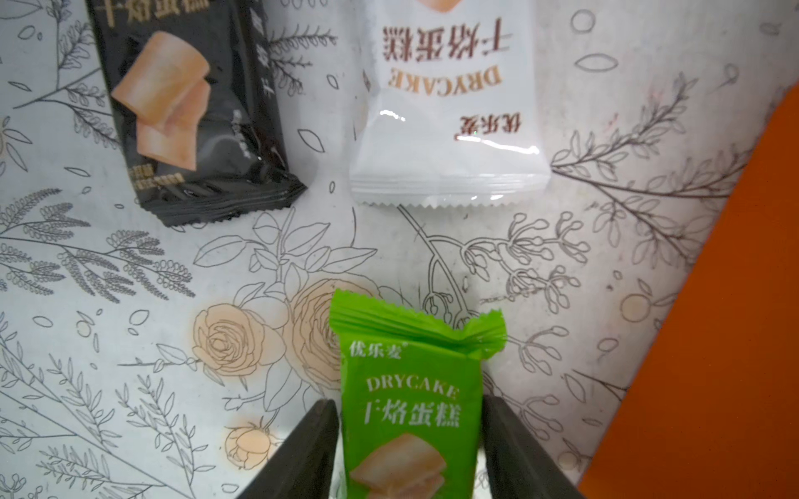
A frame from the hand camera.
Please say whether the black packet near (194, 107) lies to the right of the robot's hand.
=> No.
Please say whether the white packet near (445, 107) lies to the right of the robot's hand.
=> Yes.
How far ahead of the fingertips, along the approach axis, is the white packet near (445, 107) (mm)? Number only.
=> 16
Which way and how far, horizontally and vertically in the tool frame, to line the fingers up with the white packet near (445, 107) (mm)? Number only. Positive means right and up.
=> 10, 86
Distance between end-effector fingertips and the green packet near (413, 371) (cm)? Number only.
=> 2.2
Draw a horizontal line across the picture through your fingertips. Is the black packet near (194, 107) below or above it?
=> Above.
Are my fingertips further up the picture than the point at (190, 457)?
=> Yes.
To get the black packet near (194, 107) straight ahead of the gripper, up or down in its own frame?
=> up
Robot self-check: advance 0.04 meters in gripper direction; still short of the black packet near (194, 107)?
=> No.
